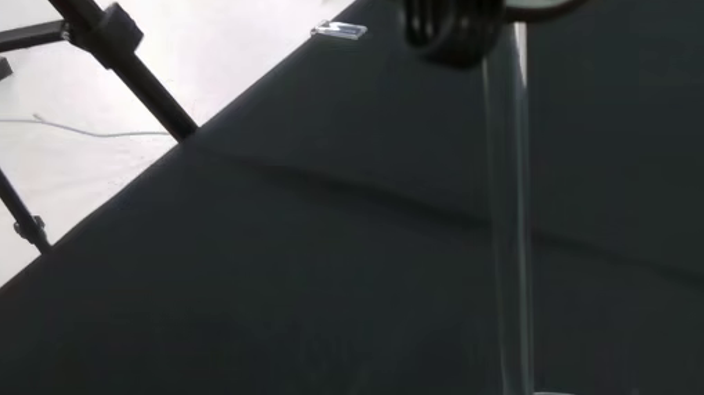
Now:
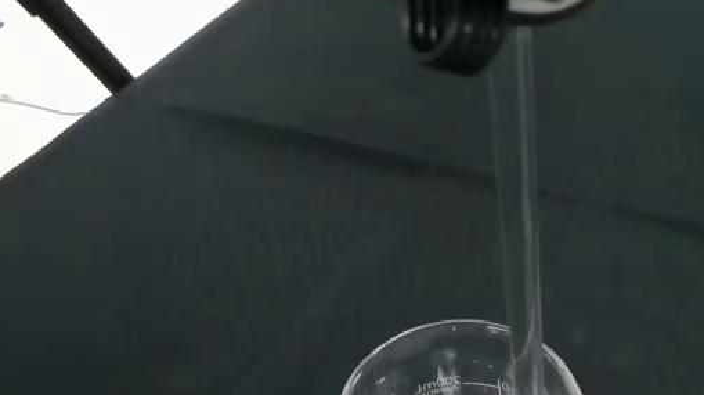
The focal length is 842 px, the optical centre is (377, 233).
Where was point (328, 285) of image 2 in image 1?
[395, 337]
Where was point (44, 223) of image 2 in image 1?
[124, 269]
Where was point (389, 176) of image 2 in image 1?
[447, 230]
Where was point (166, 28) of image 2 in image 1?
[194, 51]
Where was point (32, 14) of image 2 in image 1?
[106, 67]
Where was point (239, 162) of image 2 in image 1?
[304, 213]
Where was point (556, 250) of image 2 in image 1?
[610, 309]
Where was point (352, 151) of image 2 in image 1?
[410, 205]
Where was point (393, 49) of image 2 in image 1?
[444, 103]
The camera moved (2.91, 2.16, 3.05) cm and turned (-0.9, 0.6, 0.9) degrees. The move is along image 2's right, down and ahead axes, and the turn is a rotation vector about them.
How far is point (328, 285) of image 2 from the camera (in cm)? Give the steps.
In image 1: (395, 337)
Lens distortion: small
Corrected for the turn = (395, 337) rotated by (0.9, -0.6, -0.9) degrees = (388, 323)
Disparity in x = 388 − 328 = 60 px
Pixels from centre = 388 − 377 = 11 px
Depth = (focal length × move right − pixels from centre × move ahead) ÷ disparity = (842 × 2.91 − 11 × 3.05) ÷ 60 = (2450.22 − 33.55) ÷ 60 = 2416.67 ÷ 60 = 40.3 cm
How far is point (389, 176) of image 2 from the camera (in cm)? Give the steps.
In image 1: (447, 230)
Lens distortion: small
Corrected for the turn = (447, 230) rotated by (0.9, -0.6, -0.9) degrees = (438, 216)
Disparity in x = 438 − 389 = 49 px
Pixels from centre = 438 − 377 = 61 px
Depth = (focal length × move right − pixels from centre × move ahead) ÷ disparity = (842 × 2.91 − 61 × 3.05) ÷ 49 = (2450.22 − 186.05) ÷ 49 = 2264.17 ÷ 49 = 46.2 cm
